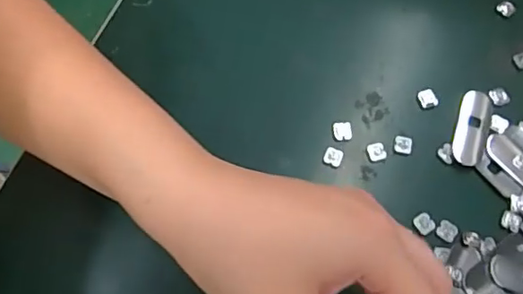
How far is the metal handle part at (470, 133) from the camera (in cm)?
32.8
